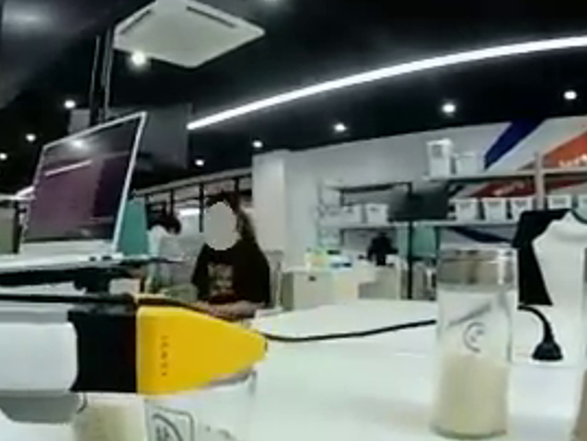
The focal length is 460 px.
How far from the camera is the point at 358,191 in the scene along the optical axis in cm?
582.1

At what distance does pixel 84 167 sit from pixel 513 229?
188.89 inches

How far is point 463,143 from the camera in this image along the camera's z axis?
5459mm

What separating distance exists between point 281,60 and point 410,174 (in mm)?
2234

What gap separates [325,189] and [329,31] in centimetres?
238.0

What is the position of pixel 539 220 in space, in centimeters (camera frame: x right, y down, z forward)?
(69.1, -1.3, 116.9)

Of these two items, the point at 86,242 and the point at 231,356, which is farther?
the point at 86,242

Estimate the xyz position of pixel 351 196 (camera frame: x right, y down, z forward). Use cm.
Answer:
(73.5, -31.1, 585.2)

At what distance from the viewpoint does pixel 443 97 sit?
5.350 metres

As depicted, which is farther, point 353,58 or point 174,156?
point 353,58

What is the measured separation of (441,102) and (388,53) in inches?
55.63

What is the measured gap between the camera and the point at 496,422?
0.832 feet

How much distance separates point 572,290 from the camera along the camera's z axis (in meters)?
0.994

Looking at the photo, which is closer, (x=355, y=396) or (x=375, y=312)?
(x=355, y=396)

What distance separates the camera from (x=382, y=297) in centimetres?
410.5

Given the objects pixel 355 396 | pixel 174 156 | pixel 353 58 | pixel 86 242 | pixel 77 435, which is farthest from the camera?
pixel 353 58

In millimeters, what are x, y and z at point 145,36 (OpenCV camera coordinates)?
(-1103, -1399, 3157)

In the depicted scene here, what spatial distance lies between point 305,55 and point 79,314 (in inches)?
182.58

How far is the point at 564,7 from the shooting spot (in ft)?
10.313

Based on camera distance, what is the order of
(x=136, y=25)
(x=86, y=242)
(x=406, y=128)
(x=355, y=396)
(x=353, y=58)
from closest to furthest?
(x=355, y=396) → (x=86, y=242) → (x=136, y=25) → (x=353, y=58) → (x=406, y=128)

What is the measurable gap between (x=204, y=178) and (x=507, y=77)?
157.28 inches

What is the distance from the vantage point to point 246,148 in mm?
5994

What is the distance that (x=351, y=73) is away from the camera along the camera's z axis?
472.9 cm
